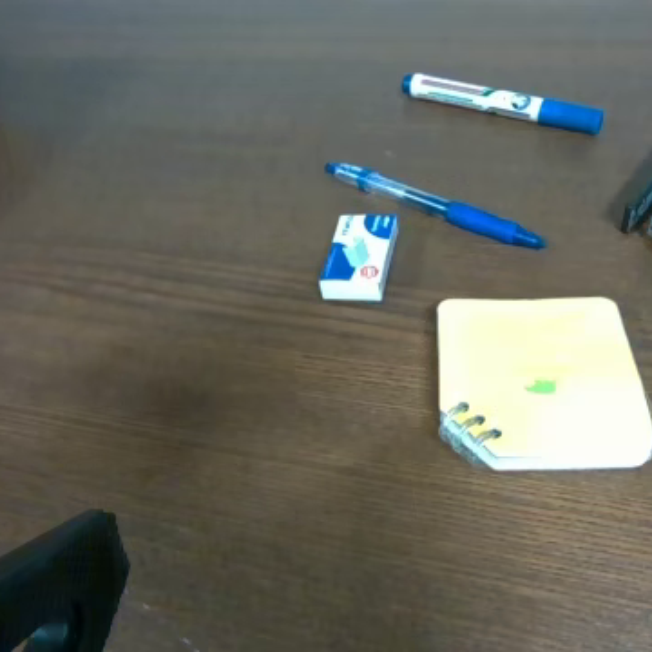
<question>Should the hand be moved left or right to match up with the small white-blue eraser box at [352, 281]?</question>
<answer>left</answer>
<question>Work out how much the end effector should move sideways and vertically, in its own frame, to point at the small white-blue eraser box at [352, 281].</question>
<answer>left by 2.7 centimetres / down by 2.8 centimetres</answer>
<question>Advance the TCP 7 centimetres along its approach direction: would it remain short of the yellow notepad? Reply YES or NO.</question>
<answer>YES</answer>
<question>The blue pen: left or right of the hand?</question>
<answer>right</answer>
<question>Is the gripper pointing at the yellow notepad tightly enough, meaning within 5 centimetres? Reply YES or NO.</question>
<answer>NO</answer>
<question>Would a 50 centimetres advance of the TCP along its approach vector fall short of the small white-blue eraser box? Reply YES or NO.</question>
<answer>NO</answer>
